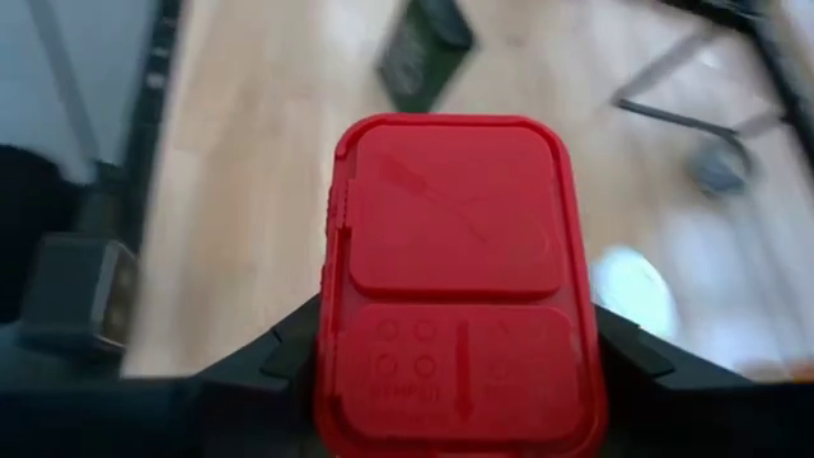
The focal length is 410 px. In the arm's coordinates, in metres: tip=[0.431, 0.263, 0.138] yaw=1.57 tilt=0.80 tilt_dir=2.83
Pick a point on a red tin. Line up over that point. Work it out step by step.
Red tin: at (455, 280)
Where the gripper would land: (444, 294)
Offset right in the image ≈ -0.013 m, after correcting for the viewing angle (in raw pixels, the point is right of the landing spot)
Offset up in the image ≈ -0.006 m, after correcting for the viewing angle (in raw pixels, the point is above the landing spot)
Image right, in the arm's axes = (cos(yaw), sin(yaw)) = (cos(1.57), sin(1.57)) = (0.001, 1.000)
Image up, in the arm's axes = (-sin(yaw), cos(yaw)) = (-1.000, 0.001)
Move = offset right × image right + offset up × image up = -0.013 × (0.001, 1.000) + (-0.006) × (-1.000, 0.001) = (0.006, -0.013) m
New position = tip + move = (0.431, 0.263) + (0.006, -0.013) = (0.437, 0.250) m
Length of the move = √(0.006² + (-0.013)²) = 0.014 m
Already lined up (within 0.02 m)? 0.014 < 0.02, so yes
